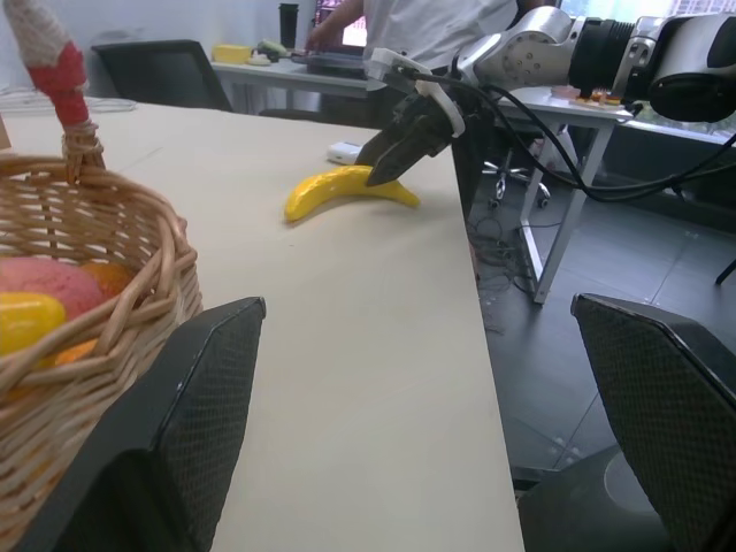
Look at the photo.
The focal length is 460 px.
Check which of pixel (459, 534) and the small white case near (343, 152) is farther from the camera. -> That would be the small white case near (343, 152).
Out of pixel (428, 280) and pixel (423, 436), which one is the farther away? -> Pixel (428, 280).
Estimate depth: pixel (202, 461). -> About 6.7 cm.
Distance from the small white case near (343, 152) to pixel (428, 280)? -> My estimate is 28.0 cm.
